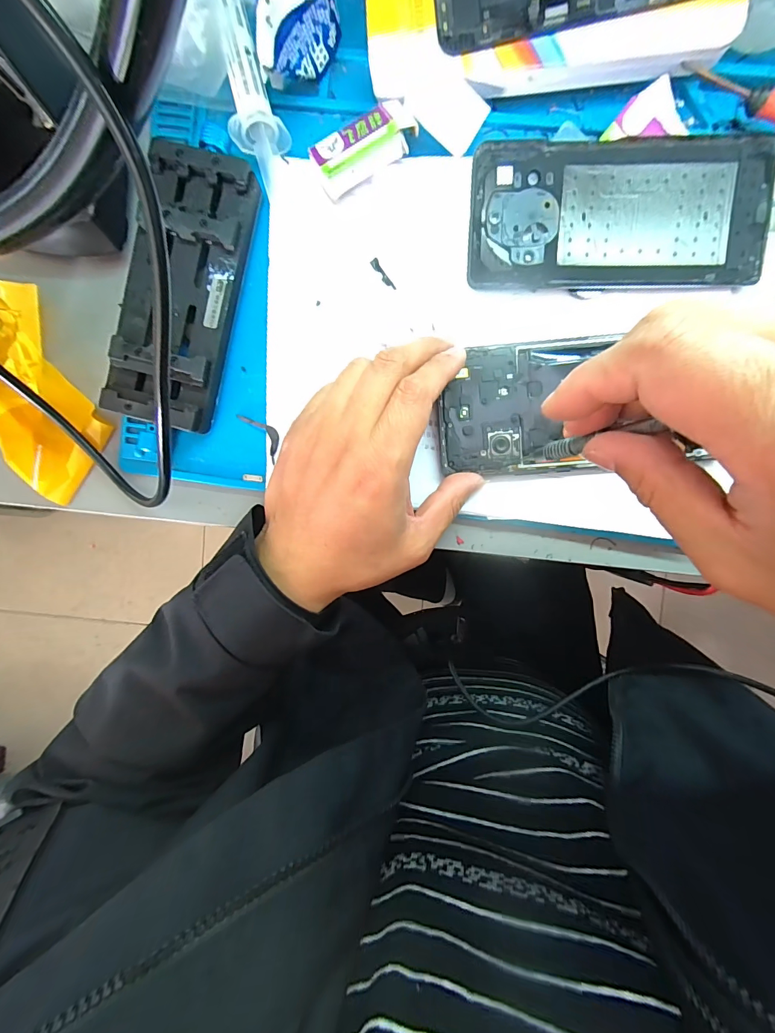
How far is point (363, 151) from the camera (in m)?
0.213
